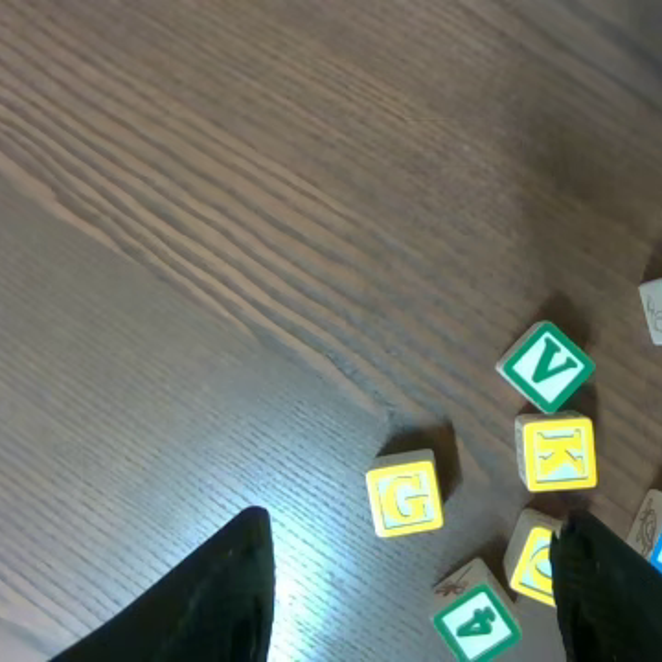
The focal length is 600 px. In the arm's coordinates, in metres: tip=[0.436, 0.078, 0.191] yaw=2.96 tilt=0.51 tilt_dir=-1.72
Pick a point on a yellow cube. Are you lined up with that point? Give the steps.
Yellow cube: pixel (401, 475)
Where the gripper would land: (413, 420)
Gap right in the picture: about -0.004 m
Gap up in the picture: about -0.021 m
Picture right, in the arm's axes = (cos(yaw), sin(yaw)) = (cos(2.96), sin(2.96)) = (-0.984, 0.181)
Picture up, in the arm's axes = (-sin(yaw), cos(yaw)) = (-0.181, -0.984)
Move = gap right * picture right + gap up * picture up = -0.004 * (-0.984, 0.181) + (-0.021) * (-0.181, -0.984) = (0.008, 0.020) m
New position = tip + move = (0.436, 0.078) + (0.008, 0.020) = (0.444, 0.098) m
Length of the move = sqrt(0.008^2 + 0.020^2) = 0.022 m
Lined up (within 0.02 m)? 0.022 >= 0.02, so no
